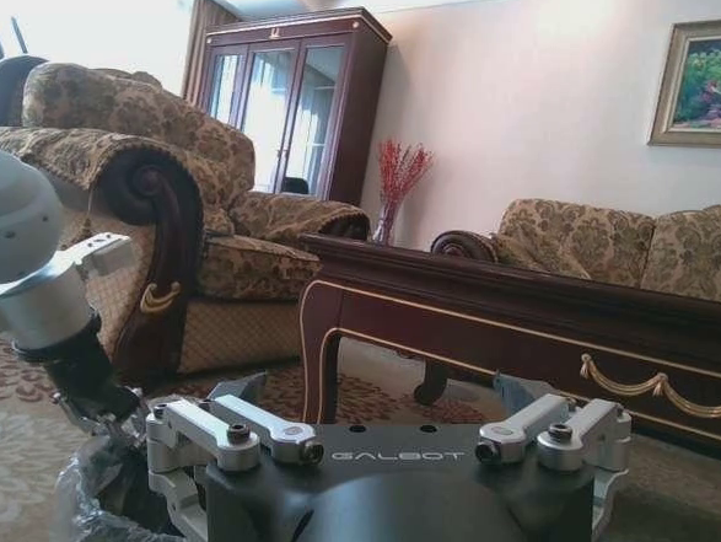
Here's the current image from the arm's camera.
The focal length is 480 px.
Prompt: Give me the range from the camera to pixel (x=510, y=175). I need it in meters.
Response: 3.01 m

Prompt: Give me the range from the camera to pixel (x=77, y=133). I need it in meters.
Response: 1.19 m

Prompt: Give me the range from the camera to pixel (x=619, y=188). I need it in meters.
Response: 2.69 m

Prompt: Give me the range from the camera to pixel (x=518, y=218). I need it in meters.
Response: 2.67 m

